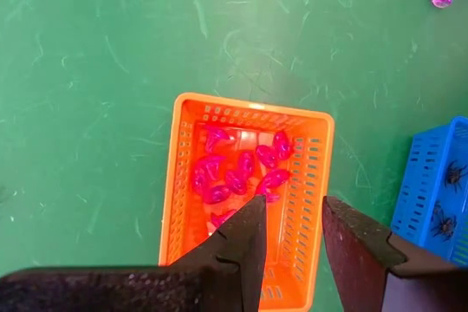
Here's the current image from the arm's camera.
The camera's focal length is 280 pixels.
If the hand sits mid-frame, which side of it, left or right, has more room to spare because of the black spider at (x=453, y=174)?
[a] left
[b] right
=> a
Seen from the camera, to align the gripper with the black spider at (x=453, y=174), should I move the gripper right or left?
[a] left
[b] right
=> b
